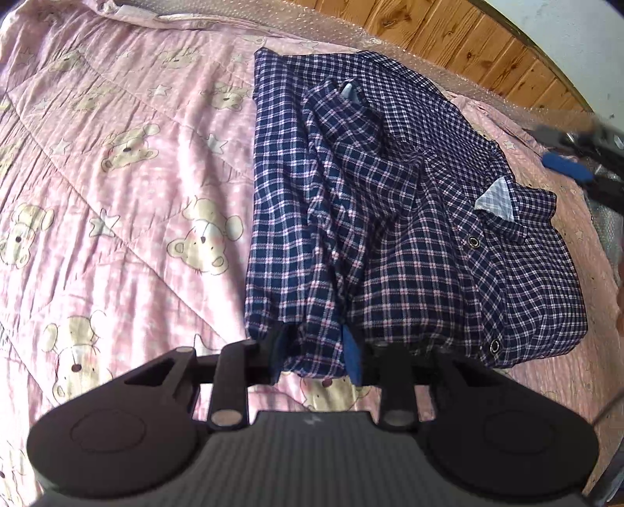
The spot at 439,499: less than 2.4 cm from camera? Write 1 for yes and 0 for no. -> 0
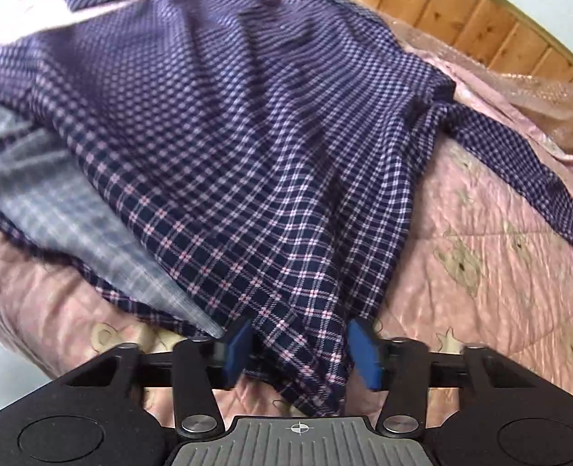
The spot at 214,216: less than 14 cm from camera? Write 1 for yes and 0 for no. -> 0
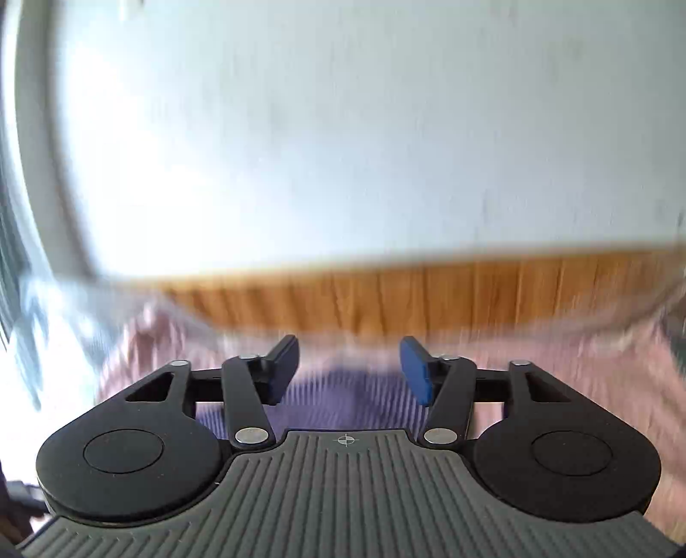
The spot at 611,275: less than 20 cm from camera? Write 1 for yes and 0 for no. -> 0
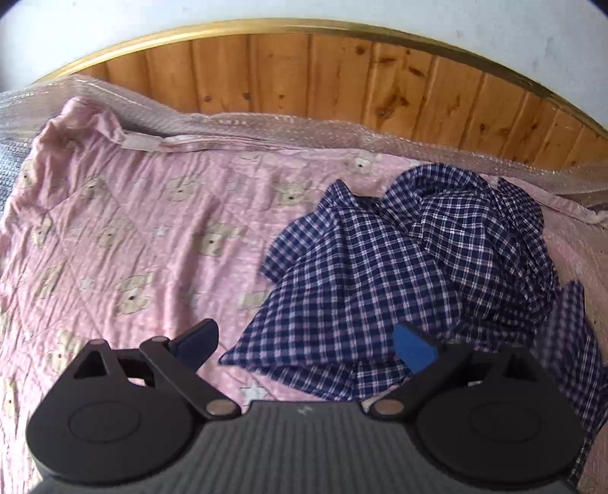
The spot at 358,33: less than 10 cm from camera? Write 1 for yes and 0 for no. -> 0
